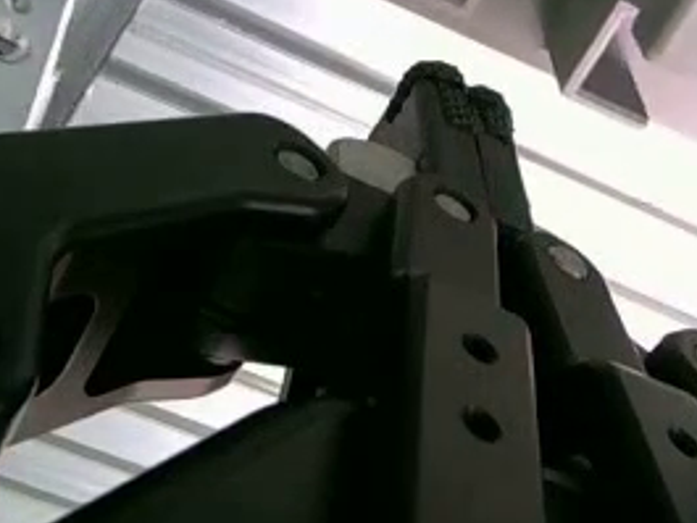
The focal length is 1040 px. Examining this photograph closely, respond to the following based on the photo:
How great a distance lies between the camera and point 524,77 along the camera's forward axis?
38.6cm

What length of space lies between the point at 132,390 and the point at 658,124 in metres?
0.318

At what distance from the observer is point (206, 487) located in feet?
0.252

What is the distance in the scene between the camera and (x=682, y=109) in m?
0.384

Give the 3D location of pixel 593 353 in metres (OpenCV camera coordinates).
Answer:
(0.026, 0.010, 0.111)

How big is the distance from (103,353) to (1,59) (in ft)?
0.369

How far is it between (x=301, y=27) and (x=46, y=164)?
0.964 feet

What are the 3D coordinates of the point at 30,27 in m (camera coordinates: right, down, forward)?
(-0.062, -0.046, 0.201)

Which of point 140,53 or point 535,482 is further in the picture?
point 140,53

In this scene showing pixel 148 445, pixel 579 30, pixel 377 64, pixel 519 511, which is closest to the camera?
pixel 519 511

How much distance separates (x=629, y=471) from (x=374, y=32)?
30.6 cm

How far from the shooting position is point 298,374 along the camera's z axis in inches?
4.53

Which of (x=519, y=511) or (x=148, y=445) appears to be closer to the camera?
(x=519, y=511)

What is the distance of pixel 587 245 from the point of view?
0.429m

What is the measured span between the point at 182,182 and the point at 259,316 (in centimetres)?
1.9

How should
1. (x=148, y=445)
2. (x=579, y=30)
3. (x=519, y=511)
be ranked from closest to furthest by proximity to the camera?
(x=519, y=511), (x=579, y=30), (x=148, y=445)

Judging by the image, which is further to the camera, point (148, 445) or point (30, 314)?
point (148, 445)

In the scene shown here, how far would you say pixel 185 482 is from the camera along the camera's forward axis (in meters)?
0.076

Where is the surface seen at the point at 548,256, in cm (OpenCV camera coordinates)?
(2.5, -0.1, 12.8)

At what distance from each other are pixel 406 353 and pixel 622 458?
22 mm

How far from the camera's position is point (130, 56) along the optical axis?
391 millimetres

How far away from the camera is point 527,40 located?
0.373 metres

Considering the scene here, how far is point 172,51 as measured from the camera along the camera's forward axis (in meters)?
0.388
